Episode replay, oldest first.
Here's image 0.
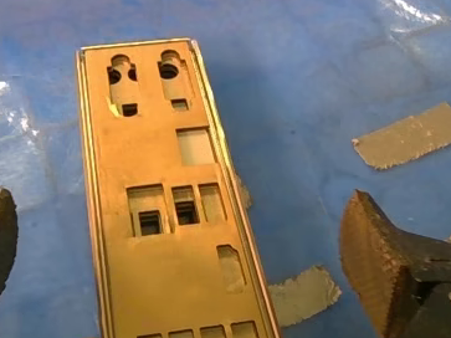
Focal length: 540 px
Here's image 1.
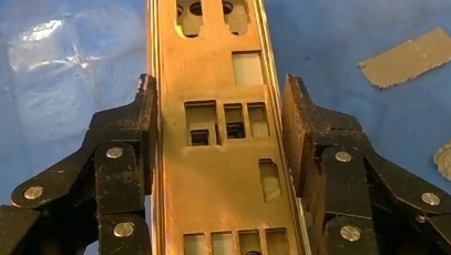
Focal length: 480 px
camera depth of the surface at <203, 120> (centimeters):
16.5
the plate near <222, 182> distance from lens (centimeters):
15.3
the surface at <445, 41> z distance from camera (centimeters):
21.6
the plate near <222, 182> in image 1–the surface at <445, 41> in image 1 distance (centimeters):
12.9
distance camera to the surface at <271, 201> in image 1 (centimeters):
15.1
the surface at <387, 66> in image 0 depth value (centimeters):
23.5
